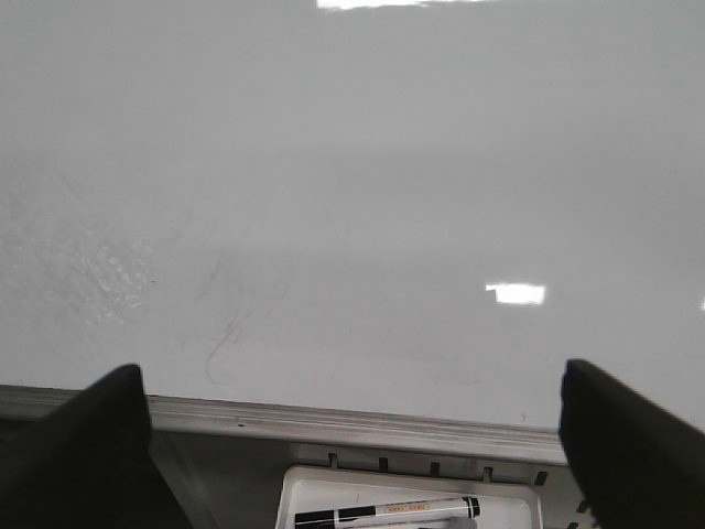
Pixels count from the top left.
**Question:** distance camera the spot at (194, 282)
1) 12.6 inches
2) 21.3 inches
3) 36.0 inches
**Answer:** 1

**Question:** Who's closer to the camera, the spot at (501, 481) or the spot at (86, 187)?
1) the spot at (501, 481)
2) the spot at (86, 187)
**Answer:** 2

**Question:** I'm wondering how far the spot at (246, 414) is from the spot at (467, 29).
1) 9.9 inches
2) 14.3 inches
3) 20.6 inches
4) 6.8 inches
**Answer:** 1

**Question:** Who's closer to the camera, the spot at (246, 414) or the spot at (686, 433)?
1) the spot at (686, 433)
2) the spot at (246, 414)
**Answer:** 1

**Question:** How far into the scene is the spot at (467, 29), counting from the camera?
1) 11.6 inches
2) 5.9 inches
3) 22.6 inches
**Answer:** 1

